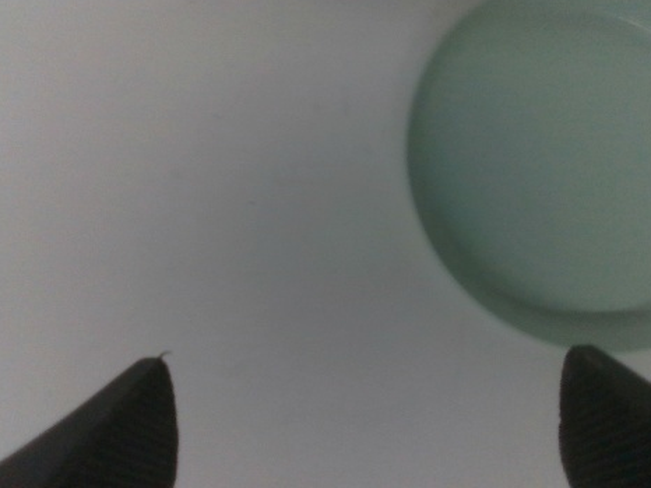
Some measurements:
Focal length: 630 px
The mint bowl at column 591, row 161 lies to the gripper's right.
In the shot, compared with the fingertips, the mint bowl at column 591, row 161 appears higher.
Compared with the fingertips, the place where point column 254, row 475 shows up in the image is lower.
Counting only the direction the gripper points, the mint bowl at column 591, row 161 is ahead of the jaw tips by 0.197m.
